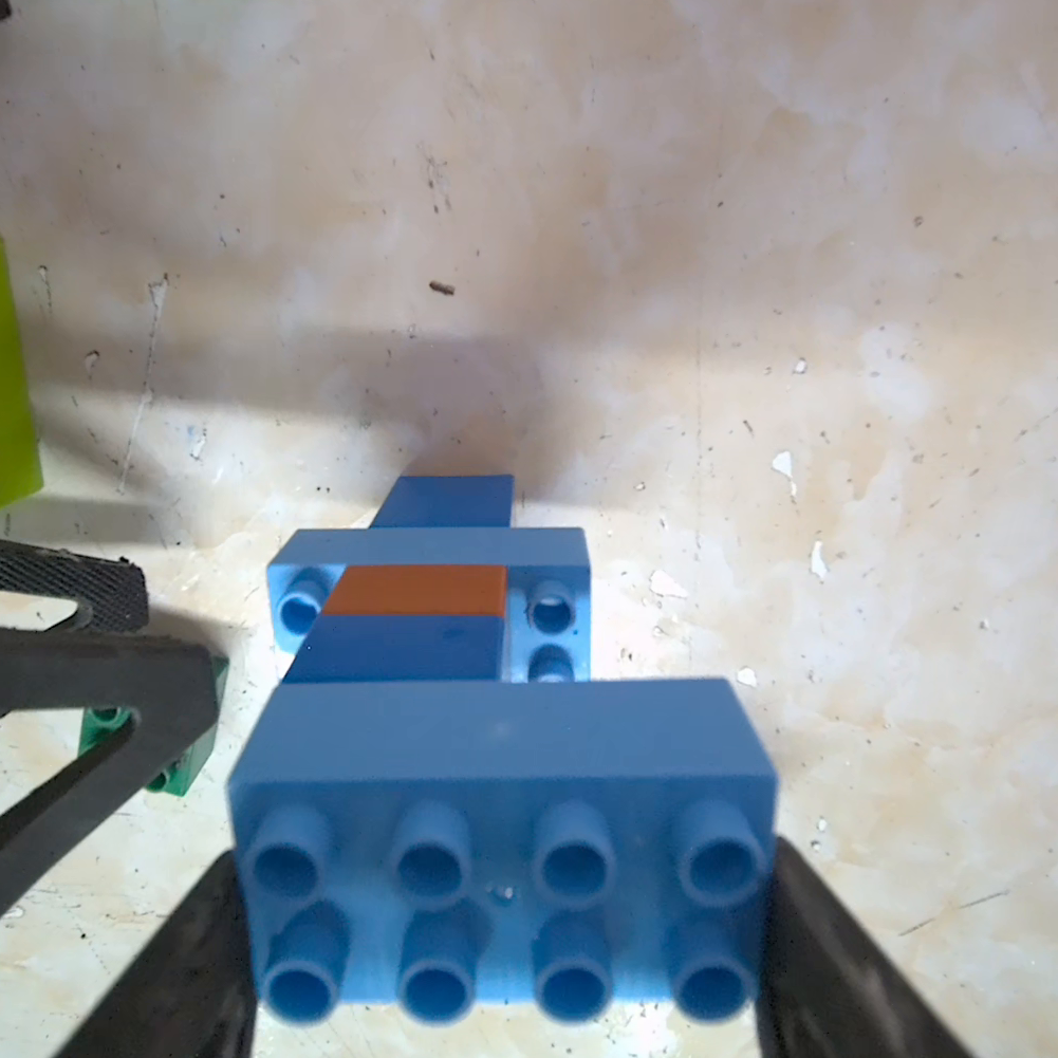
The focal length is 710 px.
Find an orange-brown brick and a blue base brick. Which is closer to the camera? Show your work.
Orange-brown brick: pixel (374, 590), depth ~ 12.7 cm
Blue base brick: pixel (494, 840), depth ~ 8.2 cm
Depths: 8.2 < 12.7
Answer: blue base brick
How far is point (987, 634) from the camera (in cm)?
19.6
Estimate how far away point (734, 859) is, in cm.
8.0
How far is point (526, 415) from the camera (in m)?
0.19
